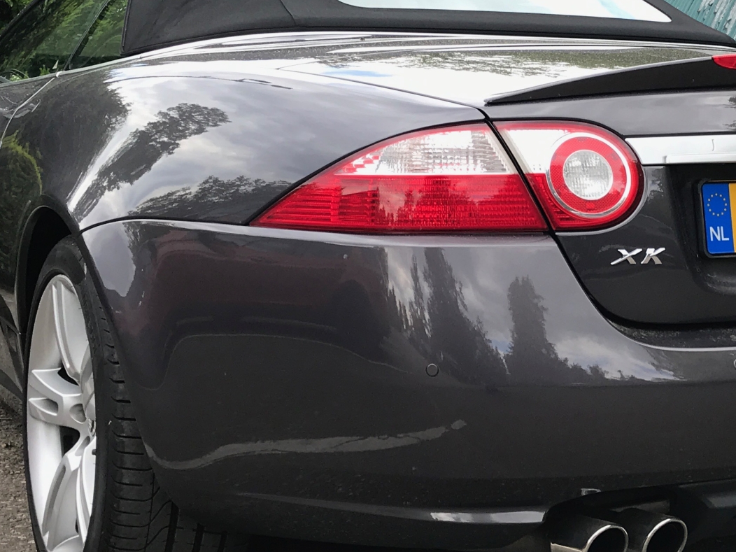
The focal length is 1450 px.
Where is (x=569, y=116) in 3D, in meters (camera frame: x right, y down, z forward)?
(0.33, -0.26, 2.33)

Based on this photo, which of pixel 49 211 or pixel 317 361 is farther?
pixel 49 211

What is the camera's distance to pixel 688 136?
234 centimetres

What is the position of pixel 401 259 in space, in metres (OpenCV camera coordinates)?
(0.05, -0.03, 2.29)

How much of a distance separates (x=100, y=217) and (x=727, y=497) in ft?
4.20

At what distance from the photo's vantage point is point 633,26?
3908 millimetres

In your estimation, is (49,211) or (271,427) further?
(49,211)

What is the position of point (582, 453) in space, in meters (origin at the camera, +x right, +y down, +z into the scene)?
(0.33, 0.27, 2.24)

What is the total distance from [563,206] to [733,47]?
183cm

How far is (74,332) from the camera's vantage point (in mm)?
2984

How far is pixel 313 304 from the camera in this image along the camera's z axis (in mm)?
2368

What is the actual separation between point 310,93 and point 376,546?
2.68 ft

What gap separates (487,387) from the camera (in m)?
2.23

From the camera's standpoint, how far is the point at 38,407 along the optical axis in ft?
10.4

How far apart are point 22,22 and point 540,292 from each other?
8.77 ft

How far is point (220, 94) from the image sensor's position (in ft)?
9.05

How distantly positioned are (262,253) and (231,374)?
0.69 ft

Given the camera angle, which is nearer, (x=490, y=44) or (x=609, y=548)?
(x=609, y=548)

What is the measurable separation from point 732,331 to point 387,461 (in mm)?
594

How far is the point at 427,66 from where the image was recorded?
8.54ft

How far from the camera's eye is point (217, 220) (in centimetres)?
255
